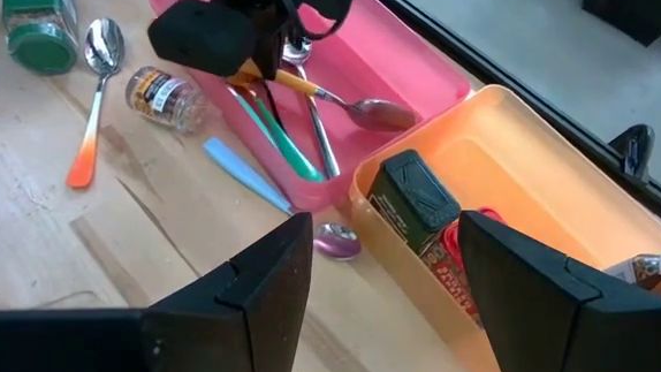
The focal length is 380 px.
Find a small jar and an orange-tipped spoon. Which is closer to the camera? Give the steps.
Small jar: pixel (161, 96), depth ~ 29.9 cm
Orange-tipped spoon: pixel (105, 42), depth ~ 33.9 cm
Compare the depths: 29.9 < 33.9
Closer to the camera: small jar
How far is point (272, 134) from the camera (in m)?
0.323
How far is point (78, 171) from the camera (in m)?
0.290
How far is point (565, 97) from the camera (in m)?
1.905
